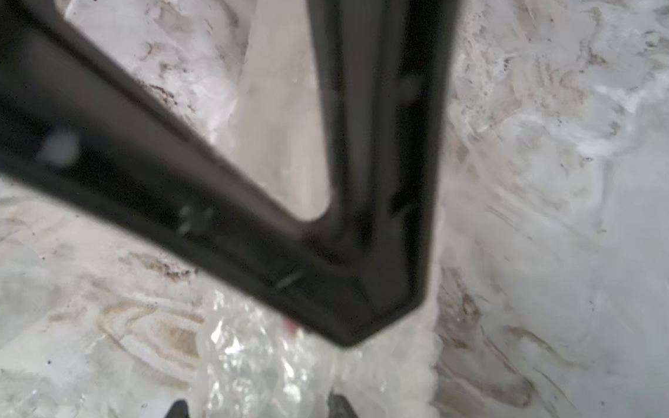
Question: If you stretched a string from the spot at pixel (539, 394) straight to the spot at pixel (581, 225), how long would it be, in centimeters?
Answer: 8.3 cm

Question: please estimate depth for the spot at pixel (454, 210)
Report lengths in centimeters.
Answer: 20.7 cm

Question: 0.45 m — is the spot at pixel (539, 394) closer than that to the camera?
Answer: yep

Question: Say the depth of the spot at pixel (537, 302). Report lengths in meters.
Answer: 0.203 m

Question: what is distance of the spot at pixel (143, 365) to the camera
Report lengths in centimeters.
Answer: 14.3 cm

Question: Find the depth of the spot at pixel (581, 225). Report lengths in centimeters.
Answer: 22.5 cm

